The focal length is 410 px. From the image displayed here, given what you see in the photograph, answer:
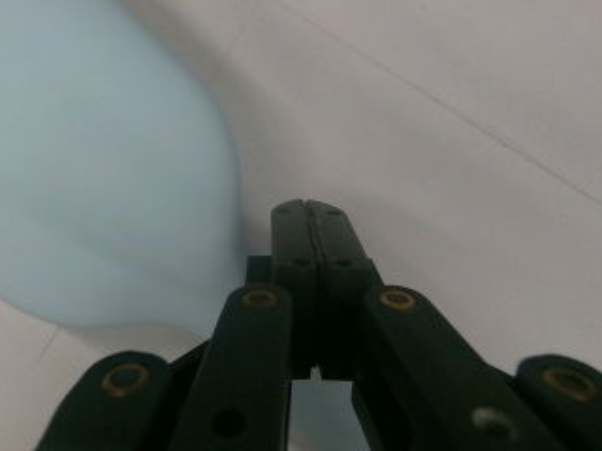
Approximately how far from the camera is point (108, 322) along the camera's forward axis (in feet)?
0.359

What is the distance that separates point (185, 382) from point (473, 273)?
104mm

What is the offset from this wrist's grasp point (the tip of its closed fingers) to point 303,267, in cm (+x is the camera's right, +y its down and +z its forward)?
(0.0, 0.2, -3.3)

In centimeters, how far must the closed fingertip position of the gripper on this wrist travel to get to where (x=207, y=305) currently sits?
3.1

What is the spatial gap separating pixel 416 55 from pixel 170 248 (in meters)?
0.098

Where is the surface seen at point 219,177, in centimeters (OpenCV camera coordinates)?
(-2.5, -1.5, 12.5)

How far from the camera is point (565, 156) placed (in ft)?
0.452

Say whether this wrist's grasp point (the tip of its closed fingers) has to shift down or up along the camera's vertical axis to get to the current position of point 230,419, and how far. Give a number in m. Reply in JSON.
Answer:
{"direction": "down", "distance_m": 0.018}

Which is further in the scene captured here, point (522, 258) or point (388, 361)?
point (522, 258)

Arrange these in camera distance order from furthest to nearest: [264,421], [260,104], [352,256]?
[260,104], [352,256], [264,421]

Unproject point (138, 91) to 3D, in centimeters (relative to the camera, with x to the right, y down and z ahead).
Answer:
(-4.4, -3.6, 10.6)

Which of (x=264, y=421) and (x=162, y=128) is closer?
(x=264, y=421)

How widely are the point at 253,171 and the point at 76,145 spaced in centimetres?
5.1

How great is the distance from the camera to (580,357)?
139 mm

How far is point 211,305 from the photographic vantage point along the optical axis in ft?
0.369

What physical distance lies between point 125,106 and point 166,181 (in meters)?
0.022

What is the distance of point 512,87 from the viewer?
0.136m

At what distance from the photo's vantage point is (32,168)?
10.1cm

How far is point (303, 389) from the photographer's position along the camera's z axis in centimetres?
13.0

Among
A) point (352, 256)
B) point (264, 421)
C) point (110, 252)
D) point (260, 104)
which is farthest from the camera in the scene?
point (260, 104)

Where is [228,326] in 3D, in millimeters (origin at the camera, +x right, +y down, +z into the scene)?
(-12, 16, 66)

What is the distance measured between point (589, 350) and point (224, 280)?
0.397 feet

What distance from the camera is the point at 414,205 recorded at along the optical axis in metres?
0.134

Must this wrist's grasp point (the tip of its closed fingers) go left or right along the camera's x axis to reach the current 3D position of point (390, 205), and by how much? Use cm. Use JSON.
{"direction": "right", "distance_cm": 2.8}

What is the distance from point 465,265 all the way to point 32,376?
143mm

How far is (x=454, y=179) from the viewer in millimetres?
135

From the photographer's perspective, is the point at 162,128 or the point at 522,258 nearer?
the point at 162,128
